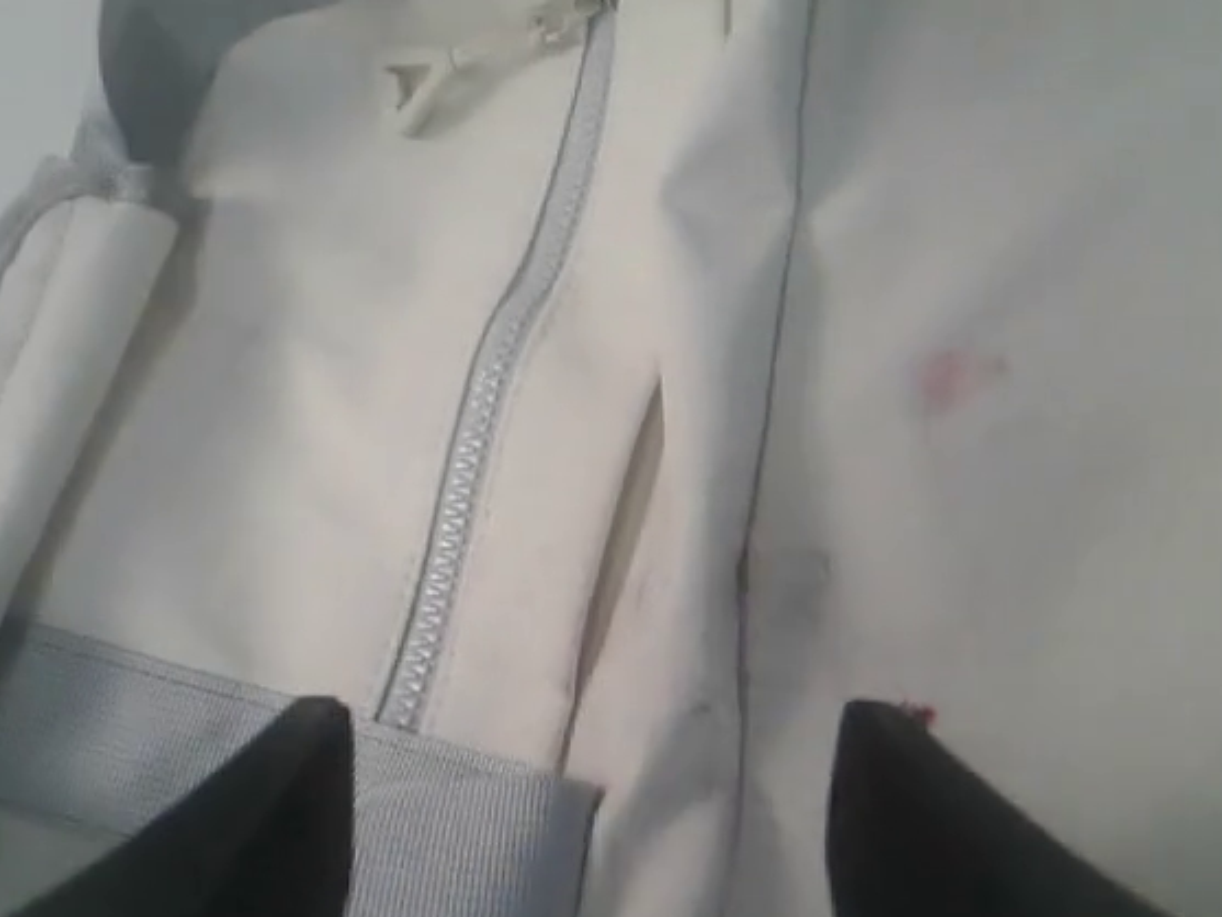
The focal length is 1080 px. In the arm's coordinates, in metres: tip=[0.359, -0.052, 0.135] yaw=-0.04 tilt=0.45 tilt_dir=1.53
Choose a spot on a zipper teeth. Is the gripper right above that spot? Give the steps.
Zipper teeth: at (507, 330)
Going straight down, the gripper lands at: (591, 693)
Gap right in the image ~ -0.018 m
Gap up in the image ~ 0.070 m
Image right, in the arm's axes = (cos(yaw), sin(yaw)) = (cos(-0.04), sin(-0.04)) = (0.999, -0.040)
Image up, in the arm's axes = (-sin(yaw), cos(yaw)) = (0.040, 0.999)
Move = gap right * image right + gap up * image up = -0.018 * (0.999, -0.040) + 0.070 * (0.040, 0.999) = (-0.015, 0.071) m
Goal = tip + move = (0.359, -0.052) + (-0.015, 0.071) = (0.344, 0.019) m
Length of the move = sqrt((-0.015)**2 + 0.071**2) = 0.073 m
Lined up (within 0.02 m)? 0.073 >= 0.02, so no
